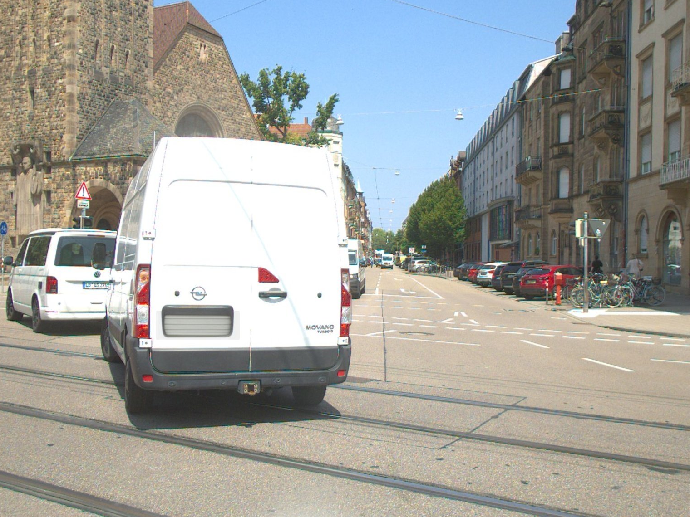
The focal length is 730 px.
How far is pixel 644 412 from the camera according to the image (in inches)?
297

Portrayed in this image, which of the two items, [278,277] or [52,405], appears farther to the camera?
[52,405]

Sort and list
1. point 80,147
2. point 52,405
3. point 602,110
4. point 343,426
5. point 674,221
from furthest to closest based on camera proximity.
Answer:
1. point 80,147
2. point 602,110
3. point 674,221
4. point 52,405
5. point 343,426

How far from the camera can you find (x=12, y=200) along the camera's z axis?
4617 centimetres

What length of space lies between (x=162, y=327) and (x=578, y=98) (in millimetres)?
47242

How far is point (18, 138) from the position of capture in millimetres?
45865

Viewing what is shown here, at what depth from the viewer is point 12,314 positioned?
61.9 feet

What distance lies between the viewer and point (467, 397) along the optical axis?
8.24 meters

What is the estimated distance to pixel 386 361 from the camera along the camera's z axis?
11133 mm

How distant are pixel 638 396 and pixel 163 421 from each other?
5454 mm

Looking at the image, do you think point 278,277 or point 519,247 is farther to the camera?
point 519,247

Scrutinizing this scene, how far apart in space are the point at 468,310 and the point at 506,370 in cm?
1473

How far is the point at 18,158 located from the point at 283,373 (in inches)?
1752

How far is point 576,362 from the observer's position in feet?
38.9

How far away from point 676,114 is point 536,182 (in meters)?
27.4

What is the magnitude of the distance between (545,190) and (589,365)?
4819 cm

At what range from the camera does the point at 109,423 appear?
261 inches

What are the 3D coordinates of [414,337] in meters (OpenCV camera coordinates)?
(1.44, 1.56, 15.24)

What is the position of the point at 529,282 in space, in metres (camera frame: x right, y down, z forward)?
(8.15, 1.01, 32.48)

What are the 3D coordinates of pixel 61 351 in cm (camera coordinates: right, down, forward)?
(-447, 139, 1148)

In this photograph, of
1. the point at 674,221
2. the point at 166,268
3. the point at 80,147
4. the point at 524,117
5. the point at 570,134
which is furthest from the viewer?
the point at 524,117

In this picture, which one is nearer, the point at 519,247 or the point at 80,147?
the point at 80,147

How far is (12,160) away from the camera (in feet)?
152
